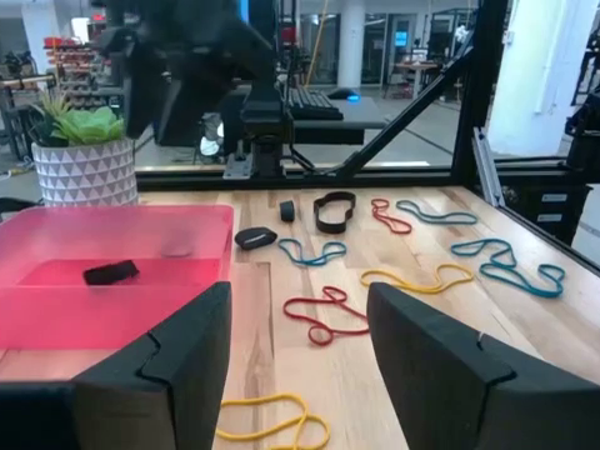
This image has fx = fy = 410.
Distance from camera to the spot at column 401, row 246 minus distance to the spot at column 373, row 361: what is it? It's 18.8 centimeters farther away.
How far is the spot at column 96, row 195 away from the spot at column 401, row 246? 40.8 centimeters
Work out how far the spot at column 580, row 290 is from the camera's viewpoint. It's roughly 44.7 centimeters from the lens.
